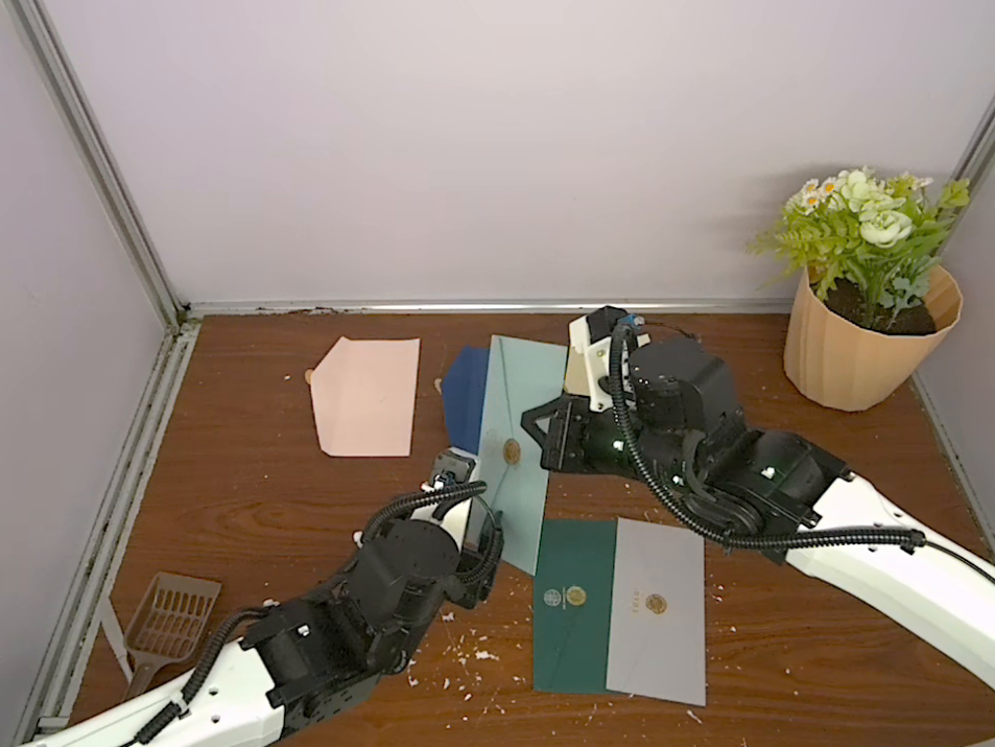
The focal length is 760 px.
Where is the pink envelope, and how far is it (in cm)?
(364, 391), 112.9 cm
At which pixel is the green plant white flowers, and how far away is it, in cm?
(869, 235), 89.9 cm
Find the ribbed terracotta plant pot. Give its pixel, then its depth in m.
(839, 363), 1.009 m
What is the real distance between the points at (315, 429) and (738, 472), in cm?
68.5
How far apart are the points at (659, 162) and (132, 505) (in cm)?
86.5
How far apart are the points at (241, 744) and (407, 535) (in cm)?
17.7
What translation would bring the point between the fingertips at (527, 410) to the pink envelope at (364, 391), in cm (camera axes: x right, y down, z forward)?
-22.3, -1.0, 39.9
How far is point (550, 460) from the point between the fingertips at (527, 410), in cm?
10.2
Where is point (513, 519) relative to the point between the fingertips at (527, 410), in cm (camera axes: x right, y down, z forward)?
-1.3, 11.1, 2.8
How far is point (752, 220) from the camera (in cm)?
112.3
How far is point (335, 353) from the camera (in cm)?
116.4
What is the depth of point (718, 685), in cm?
85.9
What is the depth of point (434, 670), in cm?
86.7
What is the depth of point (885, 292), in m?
1.022
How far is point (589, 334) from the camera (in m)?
0.670
